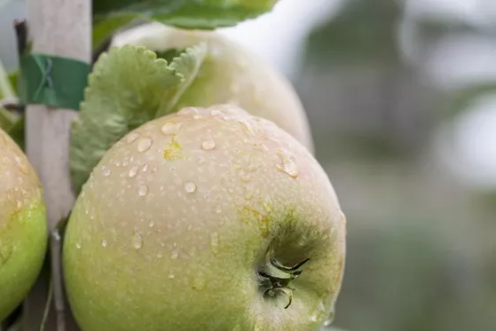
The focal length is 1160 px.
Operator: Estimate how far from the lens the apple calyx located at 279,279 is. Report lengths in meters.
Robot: Somewhere near 0.307 meters.
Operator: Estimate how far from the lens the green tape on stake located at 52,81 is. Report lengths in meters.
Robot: Somewhere near 0.340 meters.
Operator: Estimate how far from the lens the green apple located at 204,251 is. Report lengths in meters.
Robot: Somewhere near 0.296 meters.
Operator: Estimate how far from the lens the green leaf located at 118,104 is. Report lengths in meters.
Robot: Somewhere near 0.332 meters.
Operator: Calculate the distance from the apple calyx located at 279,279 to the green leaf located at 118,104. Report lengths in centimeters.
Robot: I get 7.0 centimeters.
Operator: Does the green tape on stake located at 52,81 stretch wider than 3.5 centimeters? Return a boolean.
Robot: False
